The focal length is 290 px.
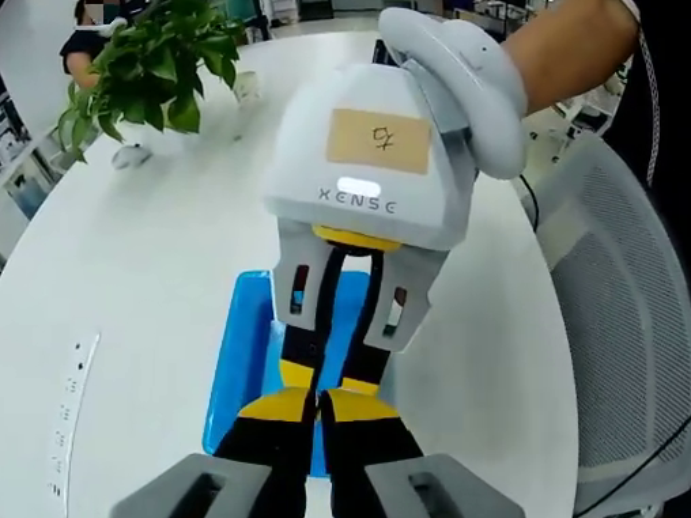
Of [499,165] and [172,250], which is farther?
[172,250]

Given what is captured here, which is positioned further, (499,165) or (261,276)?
(261,276)

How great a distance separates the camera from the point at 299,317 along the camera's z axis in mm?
149

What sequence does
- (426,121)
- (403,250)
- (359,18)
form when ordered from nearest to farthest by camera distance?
(426,121) → (403,250) → (359,18)

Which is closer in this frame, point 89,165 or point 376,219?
point 376,219

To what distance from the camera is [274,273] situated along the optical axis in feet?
0.48

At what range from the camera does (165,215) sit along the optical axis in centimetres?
38.7

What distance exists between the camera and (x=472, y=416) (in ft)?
0.70

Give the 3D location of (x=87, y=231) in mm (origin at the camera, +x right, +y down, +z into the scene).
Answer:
(-491, -53, 384)

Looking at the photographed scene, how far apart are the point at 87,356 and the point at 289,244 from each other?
34.7 cm

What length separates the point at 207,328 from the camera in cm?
27.6

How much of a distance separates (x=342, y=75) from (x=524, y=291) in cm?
31.4

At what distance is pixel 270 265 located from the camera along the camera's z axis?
1.052ft

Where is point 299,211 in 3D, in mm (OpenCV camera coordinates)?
(-12, -13, 74)

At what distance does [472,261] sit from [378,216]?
0.28 metres

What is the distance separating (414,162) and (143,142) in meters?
0.65

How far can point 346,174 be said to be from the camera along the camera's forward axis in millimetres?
67

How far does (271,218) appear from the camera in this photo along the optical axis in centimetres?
36.6

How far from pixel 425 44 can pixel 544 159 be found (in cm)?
225.3

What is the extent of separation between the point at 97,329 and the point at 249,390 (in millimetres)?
246

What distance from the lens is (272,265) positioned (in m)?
0.32

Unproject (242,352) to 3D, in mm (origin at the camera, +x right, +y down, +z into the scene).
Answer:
(-91, 86, 238)

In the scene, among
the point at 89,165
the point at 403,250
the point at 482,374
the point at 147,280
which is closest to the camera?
the point at 403,250
